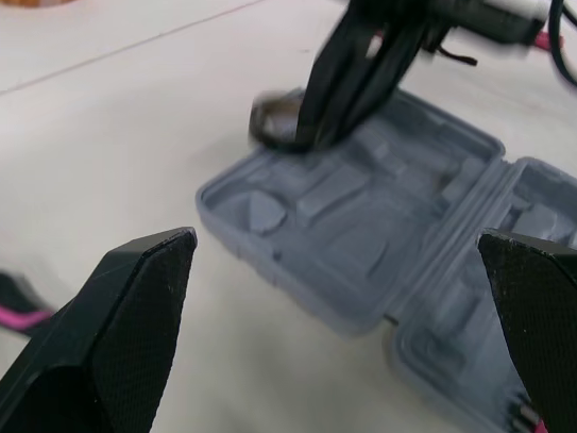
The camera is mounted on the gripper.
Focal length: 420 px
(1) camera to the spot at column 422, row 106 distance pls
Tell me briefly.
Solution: Roughly 12.6 inches.
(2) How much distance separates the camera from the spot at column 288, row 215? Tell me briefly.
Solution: 9.5 inches, roughly.
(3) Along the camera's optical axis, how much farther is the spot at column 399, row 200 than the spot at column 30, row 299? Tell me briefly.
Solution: Just about 2.8 inches.
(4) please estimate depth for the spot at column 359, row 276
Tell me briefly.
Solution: About 8.8 inches.
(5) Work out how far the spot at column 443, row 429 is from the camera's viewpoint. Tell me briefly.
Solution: Its depth is about 7.2 inches.
